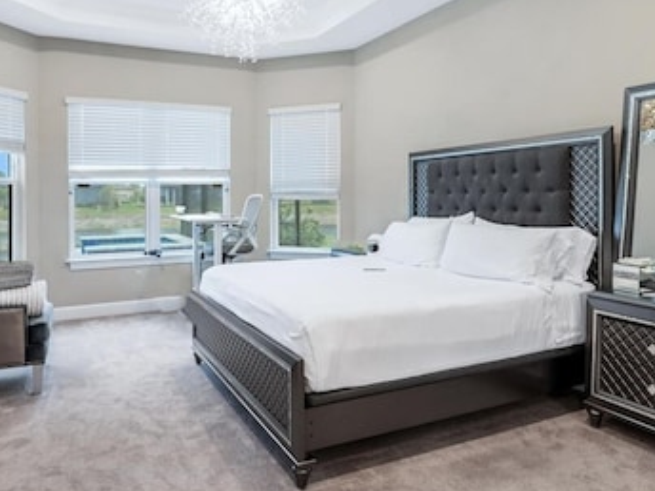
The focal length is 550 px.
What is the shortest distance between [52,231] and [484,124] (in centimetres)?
430

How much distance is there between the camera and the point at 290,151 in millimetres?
6411

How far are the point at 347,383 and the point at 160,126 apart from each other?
442 cm

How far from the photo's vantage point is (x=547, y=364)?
3.27 metres

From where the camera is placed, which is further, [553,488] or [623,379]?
[623,379]

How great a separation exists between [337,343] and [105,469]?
128cm

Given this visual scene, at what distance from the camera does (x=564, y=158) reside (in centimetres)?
378

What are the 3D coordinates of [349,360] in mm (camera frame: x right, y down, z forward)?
(96, 544, 2545)

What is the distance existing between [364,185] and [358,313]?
3565mm

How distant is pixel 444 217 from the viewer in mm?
4761

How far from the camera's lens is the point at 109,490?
2.35 m

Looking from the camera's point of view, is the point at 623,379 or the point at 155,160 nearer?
the point at 623,379

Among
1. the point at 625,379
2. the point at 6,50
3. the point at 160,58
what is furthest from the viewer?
the point at 160,58

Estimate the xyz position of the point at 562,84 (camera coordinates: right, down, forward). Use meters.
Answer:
(1.61, -1.10, 3.90)

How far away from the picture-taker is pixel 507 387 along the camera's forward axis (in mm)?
3093

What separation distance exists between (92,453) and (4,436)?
577 mm

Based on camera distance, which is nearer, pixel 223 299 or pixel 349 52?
pixel 223 299

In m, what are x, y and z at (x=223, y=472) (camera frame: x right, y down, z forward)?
(-0.50, 1.09, 2.53)

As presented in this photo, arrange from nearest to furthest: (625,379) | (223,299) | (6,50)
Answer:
(625,379) → (223,299) → (6,50)

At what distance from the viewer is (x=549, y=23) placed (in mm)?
3962

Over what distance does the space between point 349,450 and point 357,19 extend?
13.0ft

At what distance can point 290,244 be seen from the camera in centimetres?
658

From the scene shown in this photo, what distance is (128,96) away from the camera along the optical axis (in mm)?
5786
